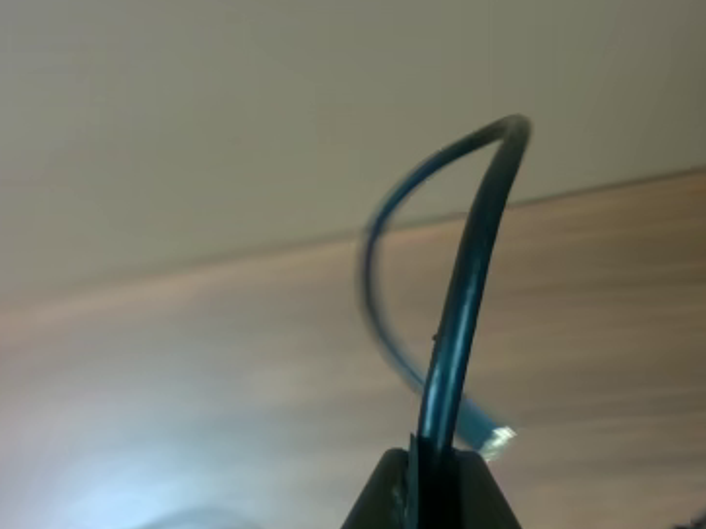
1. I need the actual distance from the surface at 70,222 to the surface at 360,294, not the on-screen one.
Approx. 0.313 metres.
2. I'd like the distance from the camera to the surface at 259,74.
Approx. 0.521 metres.
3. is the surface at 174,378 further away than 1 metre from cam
Nope.
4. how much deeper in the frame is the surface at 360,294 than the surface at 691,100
Approx. 0.143 metres.
